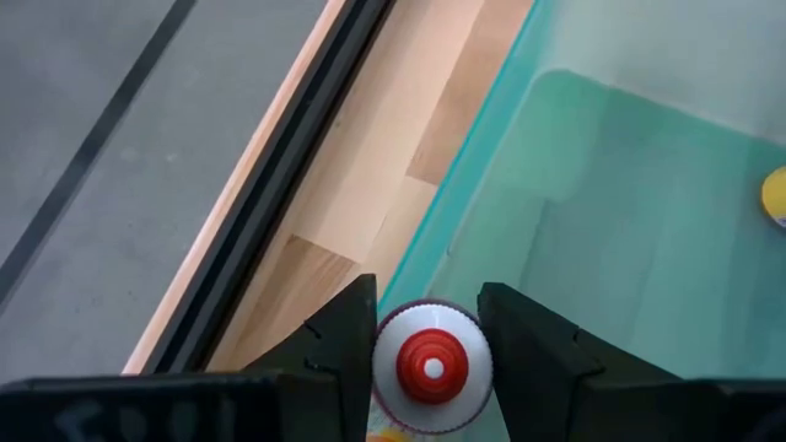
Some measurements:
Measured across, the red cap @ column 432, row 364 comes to 1.5 cm.
